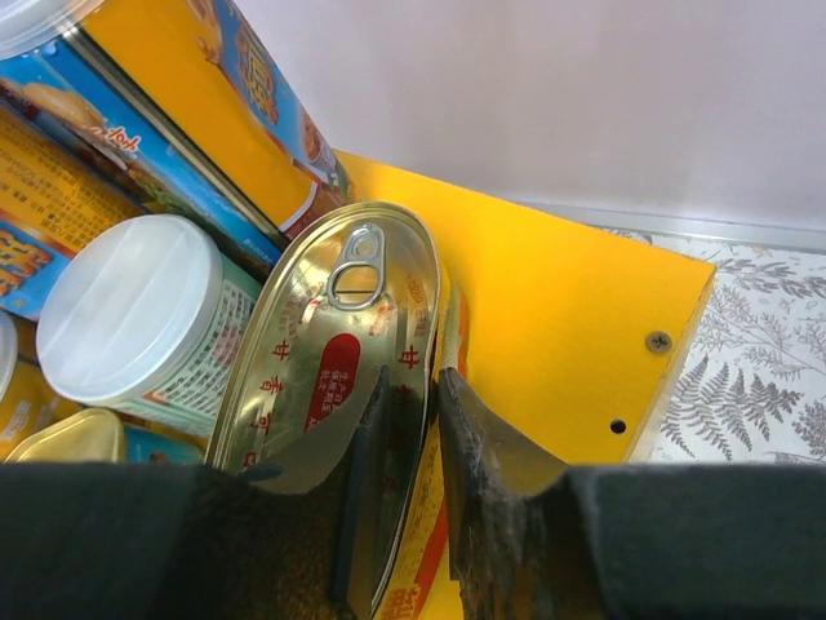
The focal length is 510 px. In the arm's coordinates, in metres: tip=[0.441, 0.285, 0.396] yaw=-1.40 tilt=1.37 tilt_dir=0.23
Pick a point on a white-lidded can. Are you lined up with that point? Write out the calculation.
White-lidded can: pixel (145, 319)
Spot straight below the gripper: (415, 379)
Offset right in the image ≈ -0.078 m
Offset up in the image ≈ 0.019 m
Image right, in the arm's axes = (cos(yaw), sin(yaw)) = (cos(-1.40), sin(-1.40)) = (0.170, -0.985)
Image up, in the arm's axes = (-sin(yaw), cos(yaw)) = (0.985, 0.170)
Move = offset right × image right + offset up × image up = -0.078 × (0.170, -0.985) + 0.019 × (0.985, 0.170) = (0.005, 0.080) m
Target = tip + move = (0.441, 0.285) + (0.005, 0.080) = (0.446, 0.365) m
Length of the move = √(0.005² + 0.080²) = 0.080 m
Lined up (within 0.02 m)? 0.080 ≥ 0.02, so no
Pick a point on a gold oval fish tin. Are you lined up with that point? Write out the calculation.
Gold oval fish tin: pixel (354, 300)
Spot straight below the gripper: (415, 379)
Offset right in the image ≈ -0.020 m
Offset up in the image ≈ 0.028 m
Image right, in the arm's axes = (cos(yaw), sin(yaw)) = (cos(-1.40), sin(-1.40)) = (0.170, -0.985)
Image up, in the arm's axes = (-sin(yaw), cos(yaw)) = (0.985, 0.170)
Move = offset right × image right + offset up × image up = -0.020 × (0.170, -0.985) + 0.028 × (0.985, 0.170) = (0.024, 0.024) m
Target = tip + move = (0.441, 0.285) + (0.024, 0.024) = (0.465, 0.309) m
Length of the move = √(0.024² + 0.024²) = 0.034 m
Lined up (within 0.02 m)? 0.034 ≥ 0.02, so no
